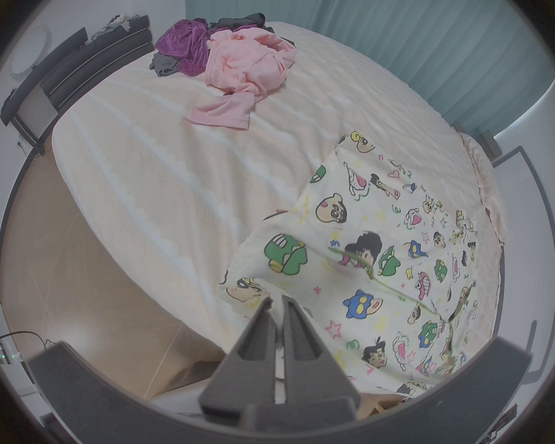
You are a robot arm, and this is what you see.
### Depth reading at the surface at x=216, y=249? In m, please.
About 0.162 m.

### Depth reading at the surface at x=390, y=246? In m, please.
About 0.192 m.

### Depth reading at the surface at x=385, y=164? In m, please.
About 0.229 m.

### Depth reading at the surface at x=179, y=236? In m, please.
About 0.158 m.

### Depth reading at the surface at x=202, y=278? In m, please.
About 0.152 m.

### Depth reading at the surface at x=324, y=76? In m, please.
About 0.320 m.

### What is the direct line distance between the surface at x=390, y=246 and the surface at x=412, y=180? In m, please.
About 0.157 m.

